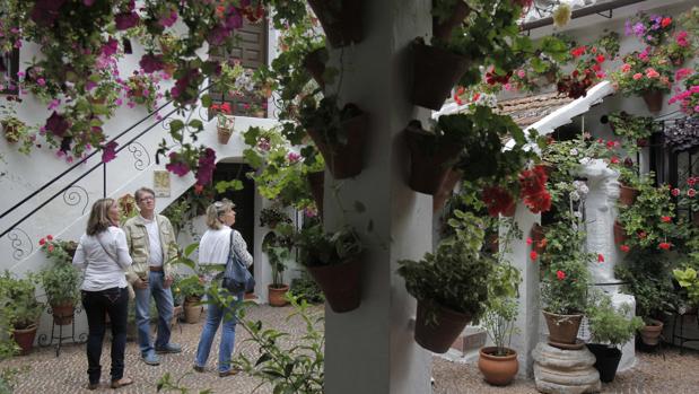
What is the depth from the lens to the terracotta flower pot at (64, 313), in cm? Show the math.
Opposite edges: (50, 308), (75, 308)
Actual span parallel to the image plane ≈ 28.6 cm
Span in pixels = 75 − 50 = 25 px
Focal length ≈ 560 px
Depth = focal length × actual span ÷ span in pixels = 560 × 28.6 ÷ 25 = 640.6 cm
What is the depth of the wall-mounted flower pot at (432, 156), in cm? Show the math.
Opposite edges: (432, 132), (432, 195)
Actual span parallel to the image plane ≈ 15.3 cm
Span in pixels = 195 − 132 = 63 px
Depth = focal length × actual span ÷ span in pixels = 560 × 15.3 ÷ 63 = 136.0 cm
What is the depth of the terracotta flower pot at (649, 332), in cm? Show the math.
Opposite edges: (651, 319), (651, 346)
Actual span parallel to the image plane ≈ 32.0 cm
Span in pixels = 346 − 319 = 27 px
Depth = focal length × actual span ÷ span in pixels = 560 × 32.0 ÷ 27 = 663.7 cm
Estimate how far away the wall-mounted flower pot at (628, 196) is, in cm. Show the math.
Opposite edges: (627, 185), (627, 205)
Actual span parallel to the image plane ≈ 24.0 cm
Span in pixels = 205 − 185 = 20 px
Depth = focal length × actual span ÷ span in pixels = 560 × 24.0 ÷ 20 = 672.0 cm
